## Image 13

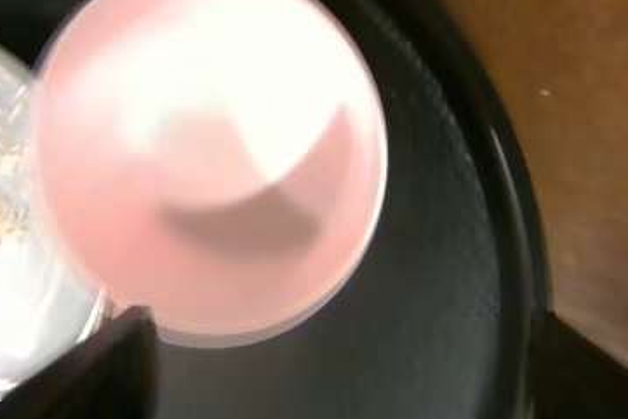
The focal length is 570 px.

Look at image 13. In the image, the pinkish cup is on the left.
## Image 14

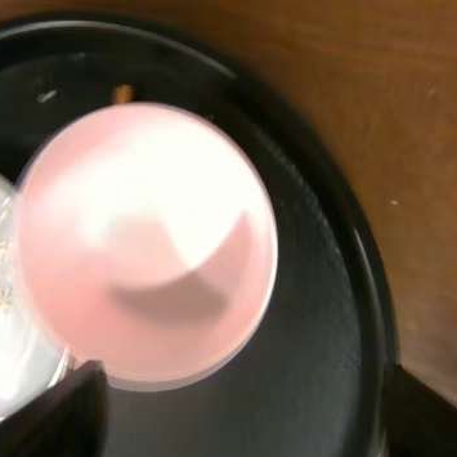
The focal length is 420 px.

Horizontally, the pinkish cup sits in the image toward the left.
